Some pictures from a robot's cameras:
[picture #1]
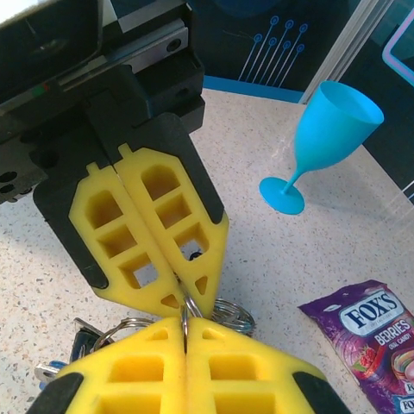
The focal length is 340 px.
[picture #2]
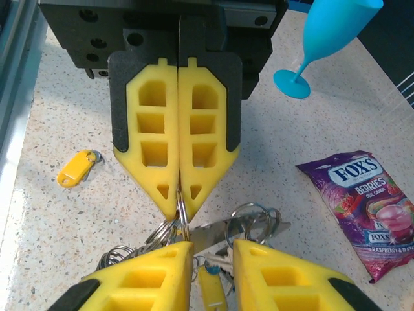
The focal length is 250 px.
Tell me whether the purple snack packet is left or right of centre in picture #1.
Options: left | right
right
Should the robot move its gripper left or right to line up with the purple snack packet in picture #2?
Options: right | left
right
